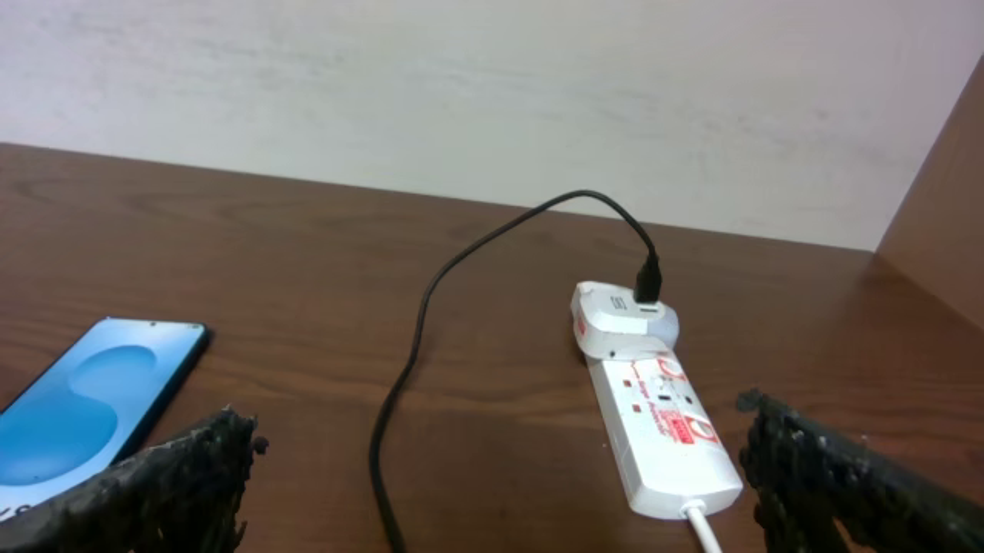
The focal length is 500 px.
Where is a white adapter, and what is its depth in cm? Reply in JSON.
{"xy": [681, 481], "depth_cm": 25.8}
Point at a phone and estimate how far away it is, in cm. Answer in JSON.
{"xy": [77, 421], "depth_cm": 26.3}
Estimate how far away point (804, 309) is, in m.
0.48
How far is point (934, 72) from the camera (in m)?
0.54
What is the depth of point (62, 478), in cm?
23.6
